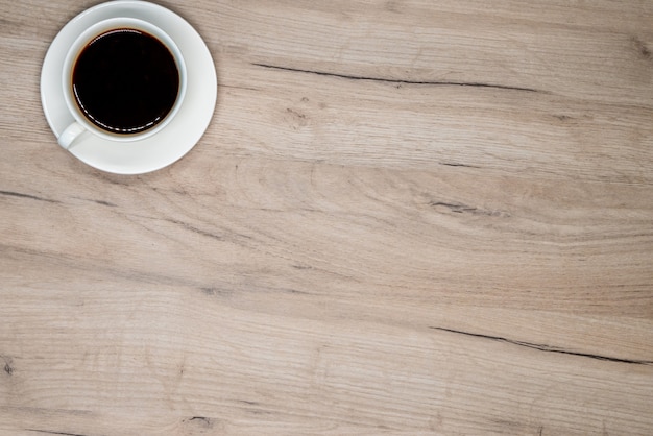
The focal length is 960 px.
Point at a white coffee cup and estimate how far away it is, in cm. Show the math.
Position in the image: (72, 100)
Edges: (62, 146), (158, 27)
Apparent size = sqrt((158 - 62)^2 + (146 - 27)^2) = 153 px
Actual size: about 11.2 cm
Distance = focal length * actual size / apparent size = 960 * 11.2 / 153 = 70.3 cm
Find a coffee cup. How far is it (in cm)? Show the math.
Position in the image: (122, 81)
Edges: (61, 145), (167, 34)
Apparent size = sqrt((167 - 61)^2 + (145 - 34)^2) = 153 px
Actual size: about 11.3 cm
Distance = focal length * actual size / apparent size = 960 * 11.3 / 153 = 70.9 cm
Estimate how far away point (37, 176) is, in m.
0.736
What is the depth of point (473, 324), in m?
0.757
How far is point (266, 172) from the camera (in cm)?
74.6
